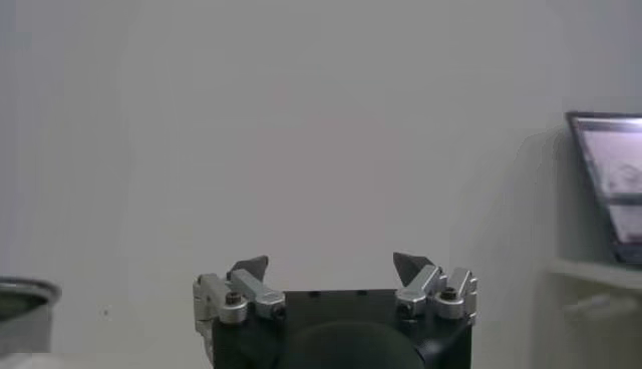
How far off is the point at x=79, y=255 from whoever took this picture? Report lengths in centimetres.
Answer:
Approximately 50.8 cm
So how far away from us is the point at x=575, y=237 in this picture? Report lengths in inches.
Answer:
Approximately 22.3 in
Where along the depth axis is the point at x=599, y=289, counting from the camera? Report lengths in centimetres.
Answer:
Approximately 46.5 cm
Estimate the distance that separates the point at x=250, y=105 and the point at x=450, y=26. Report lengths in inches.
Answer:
Approximately 15.1 in
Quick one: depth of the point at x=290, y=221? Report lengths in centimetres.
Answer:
Approximately 53.7 cm
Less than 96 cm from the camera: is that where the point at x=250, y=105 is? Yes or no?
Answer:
Yes
